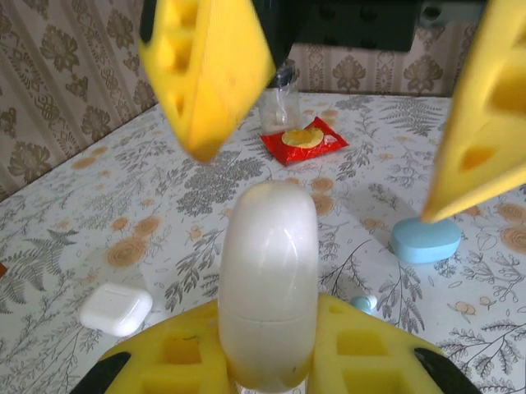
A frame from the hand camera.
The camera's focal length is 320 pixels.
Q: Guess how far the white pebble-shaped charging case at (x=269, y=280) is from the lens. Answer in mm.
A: 56 millimeters
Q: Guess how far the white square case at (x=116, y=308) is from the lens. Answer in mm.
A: 268 millimeters
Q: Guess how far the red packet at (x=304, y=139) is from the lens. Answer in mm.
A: 458 millimeters
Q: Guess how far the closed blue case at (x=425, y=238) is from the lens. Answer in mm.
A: 281 millimeters
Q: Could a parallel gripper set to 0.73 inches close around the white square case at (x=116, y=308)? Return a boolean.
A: false
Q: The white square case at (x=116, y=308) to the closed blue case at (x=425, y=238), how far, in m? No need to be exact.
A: 0.27 meters
